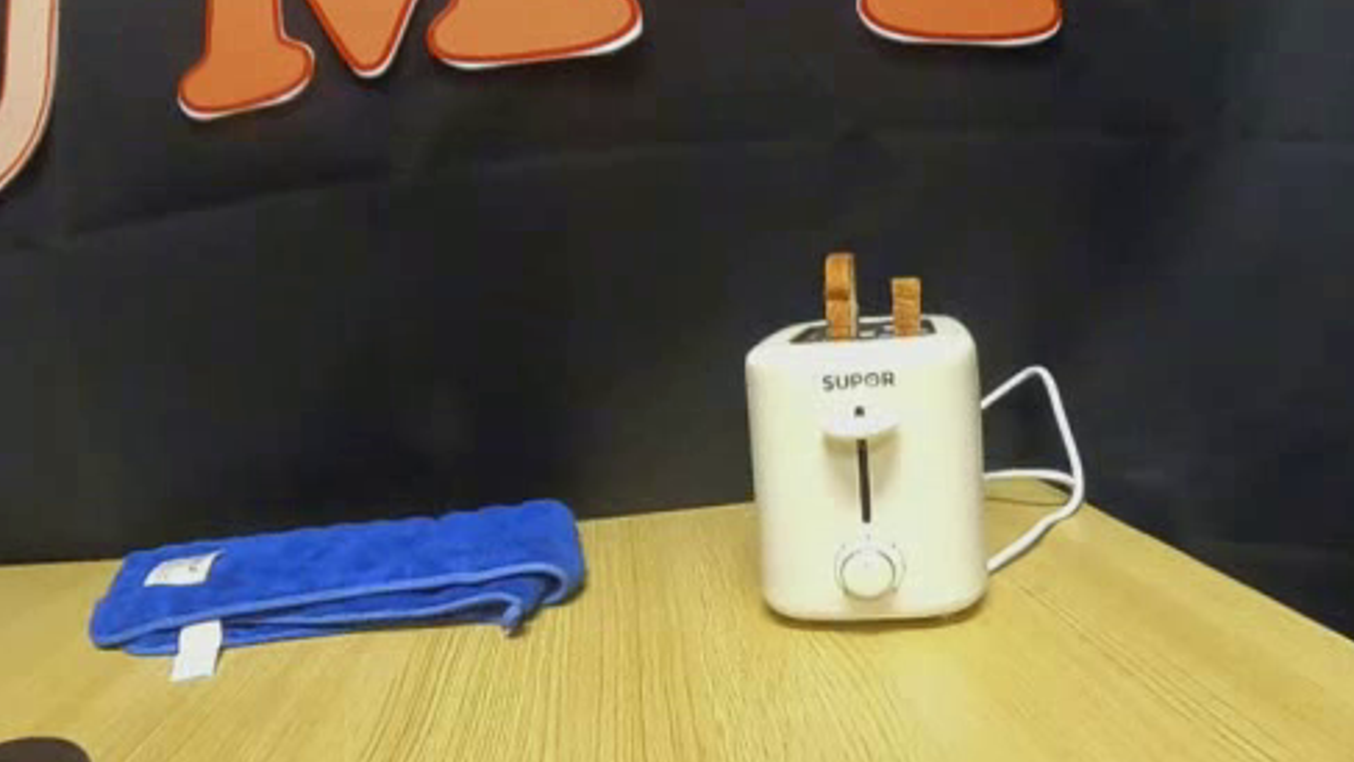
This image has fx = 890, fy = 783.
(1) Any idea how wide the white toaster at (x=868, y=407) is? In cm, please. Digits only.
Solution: 12.0
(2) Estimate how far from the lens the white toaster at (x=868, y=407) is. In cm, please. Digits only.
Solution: 43.7
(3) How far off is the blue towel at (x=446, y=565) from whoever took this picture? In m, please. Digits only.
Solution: 0.560
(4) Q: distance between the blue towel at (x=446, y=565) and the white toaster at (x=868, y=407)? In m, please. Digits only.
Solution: 0.299
